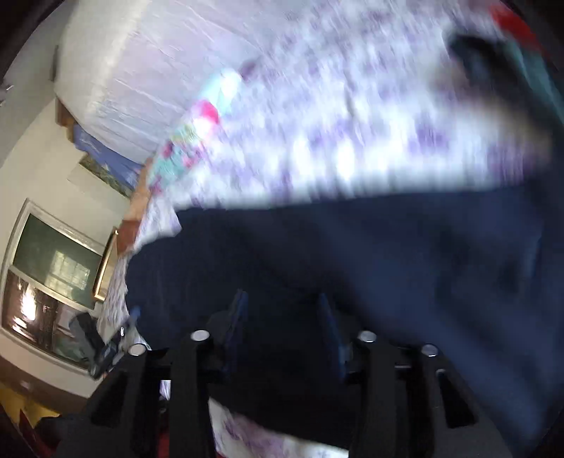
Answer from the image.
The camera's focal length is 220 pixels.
Prompt: How far into the scene is the spot at [215, 76], counting from the camera? Roughly is fine.
Response: Roughly 60 cm.

Prompt: What's the distance from my viewpoint to the spot at [340, 256]? Roughly is fine.
Response: The spot at [340, 256] sits about 14 cm away.

Prompt: Of the spot at [463, 181] and the spot at [293, 115], which sits deeper in the scene?
Response: the spot at [293, 115]

Prompt: The spot at [365, 125]: less than 10 cm from camera?
Response: No

Prompt: Which object has the greater depth, the spot at [194, 84] or the spot at [135, 172]?
Response: The spot at [135, 172], I'd say.

